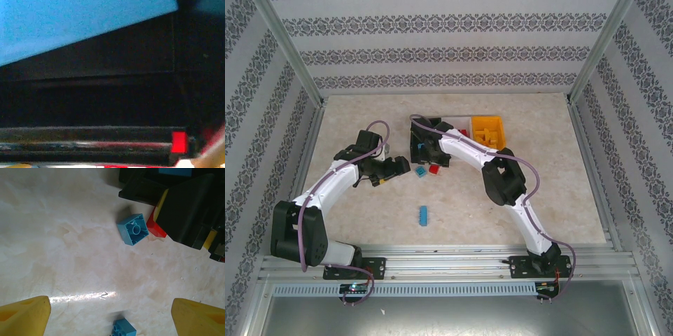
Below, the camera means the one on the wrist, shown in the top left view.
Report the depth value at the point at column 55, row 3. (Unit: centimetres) 7.2
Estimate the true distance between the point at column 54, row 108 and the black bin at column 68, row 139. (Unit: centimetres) 1.6
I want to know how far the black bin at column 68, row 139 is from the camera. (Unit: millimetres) 74
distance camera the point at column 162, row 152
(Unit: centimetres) 8.0
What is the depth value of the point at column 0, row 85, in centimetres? 11.3
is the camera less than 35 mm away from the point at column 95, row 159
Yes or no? no
